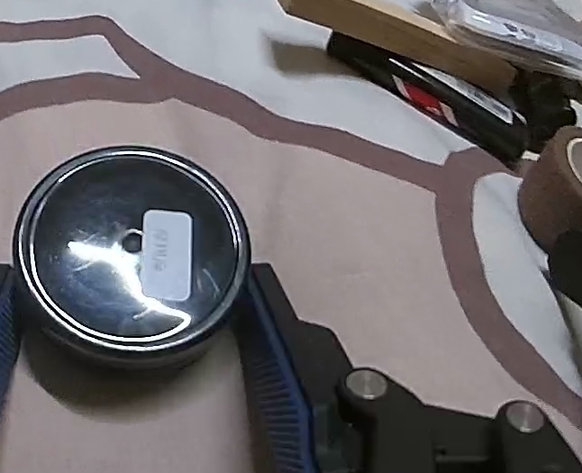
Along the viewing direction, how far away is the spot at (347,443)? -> 3.2 in
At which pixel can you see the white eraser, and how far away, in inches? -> There isn't a white eraser in this view.
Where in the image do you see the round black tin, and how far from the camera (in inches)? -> (129,256), 4.1 in
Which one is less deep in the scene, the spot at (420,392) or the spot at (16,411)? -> the spot at (16,411)
